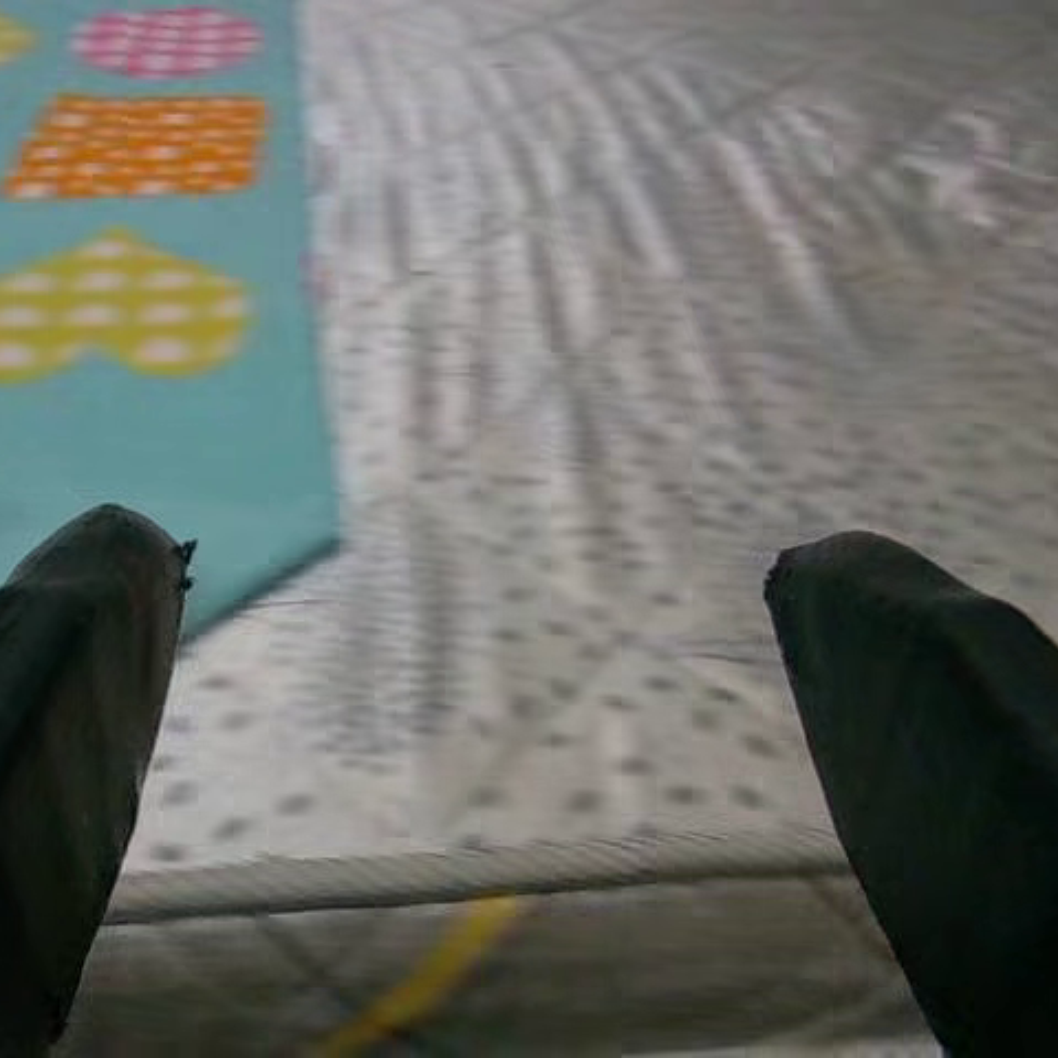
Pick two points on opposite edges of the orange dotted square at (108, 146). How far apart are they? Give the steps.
Real size ≈ 13.4 cm
Edges: (25, 146), (258, 146)
Size in the image = 258 − 25 = 233 px
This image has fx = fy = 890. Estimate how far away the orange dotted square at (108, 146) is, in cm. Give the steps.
Distance from the camera = focal length × real size / size in the image = 890 × 13.4 / 233 = 51.2 cm
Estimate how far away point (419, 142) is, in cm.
54.7
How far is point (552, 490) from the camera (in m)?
0.340
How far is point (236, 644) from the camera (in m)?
0.279
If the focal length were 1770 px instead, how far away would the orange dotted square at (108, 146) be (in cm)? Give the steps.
Distance from the camera = focal length × real size / size in the image = 1770 × 13.4 / 233 = 101.8 cm
